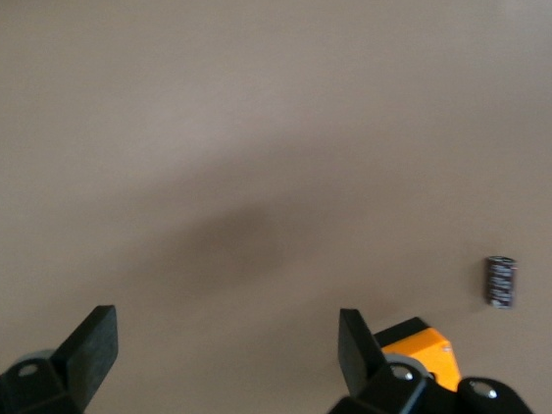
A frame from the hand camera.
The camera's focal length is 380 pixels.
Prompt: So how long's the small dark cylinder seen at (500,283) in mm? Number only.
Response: 67

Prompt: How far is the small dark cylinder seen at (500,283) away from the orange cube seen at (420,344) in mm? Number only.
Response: 138

